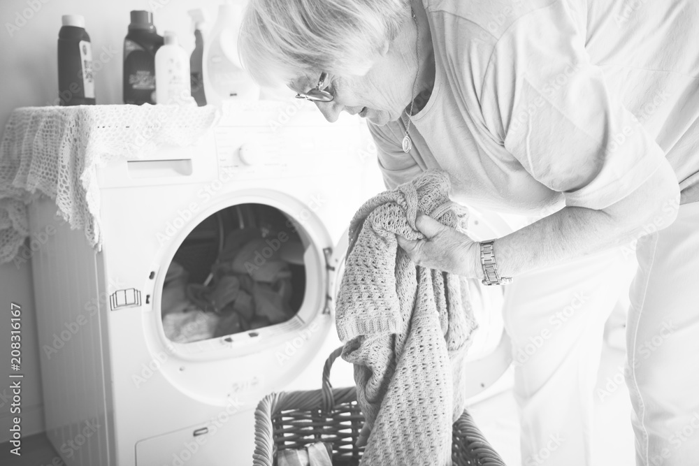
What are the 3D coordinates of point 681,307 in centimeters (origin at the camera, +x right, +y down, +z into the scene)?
(51, 11, 88)

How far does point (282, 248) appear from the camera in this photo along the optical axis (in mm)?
1686

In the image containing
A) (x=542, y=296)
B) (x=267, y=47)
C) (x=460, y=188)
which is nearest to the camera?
(x=267, y=47)

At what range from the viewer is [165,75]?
1476 millimetres

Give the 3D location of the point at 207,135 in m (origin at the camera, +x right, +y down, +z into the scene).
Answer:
(-0.32, -0.22, 1.28)

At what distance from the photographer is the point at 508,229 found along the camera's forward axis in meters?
1.62

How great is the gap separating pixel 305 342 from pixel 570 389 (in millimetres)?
642

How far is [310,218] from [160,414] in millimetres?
581

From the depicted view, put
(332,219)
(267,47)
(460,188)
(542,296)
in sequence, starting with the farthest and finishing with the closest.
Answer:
(332,219) → (542,296) → (460,188) → (267,47)

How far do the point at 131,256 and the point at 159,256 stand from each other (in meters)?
0.06

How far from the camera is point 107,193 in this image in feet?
3.83

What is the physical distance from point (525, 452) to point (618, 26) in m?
0.93

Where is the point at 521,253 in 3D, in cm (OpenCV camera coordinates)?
(25, 3, 82)

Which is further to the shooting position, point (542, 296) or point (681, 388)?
point (542, 296)

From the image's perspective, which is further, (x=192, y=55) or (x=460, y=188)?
(x=192, y=55)

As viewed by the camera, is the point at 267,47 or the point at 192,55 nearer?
the point at 267,47

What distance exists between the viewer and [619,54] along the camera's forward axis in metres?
0.81

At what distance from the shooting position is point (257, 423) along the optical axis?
1.02 m

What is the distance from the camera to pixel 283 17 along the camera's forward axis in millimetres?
762

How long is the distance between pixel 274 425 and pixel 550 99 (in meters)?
0.81

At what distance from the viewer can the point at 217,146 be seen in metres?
1.30

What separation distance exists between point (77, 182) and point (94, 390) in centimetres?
48

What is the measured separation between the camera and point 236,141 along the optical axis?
4.34ft
